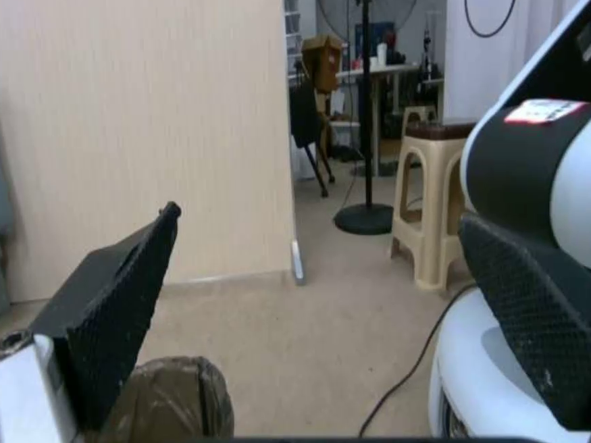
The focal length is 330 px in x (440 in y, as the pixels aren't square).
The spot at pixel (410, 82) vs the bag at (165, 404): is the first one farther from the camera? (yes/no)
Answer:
Yes
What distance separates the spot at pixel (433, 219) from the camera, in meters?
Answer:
Around 1.171 m
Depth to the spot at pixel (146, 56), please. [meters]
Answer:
Around 1.206 m
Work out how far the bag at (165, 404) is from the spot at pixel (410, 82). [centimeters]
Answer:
Around 438.5 cm
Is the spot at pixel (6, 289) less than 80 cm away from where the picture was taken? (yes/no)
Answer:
No
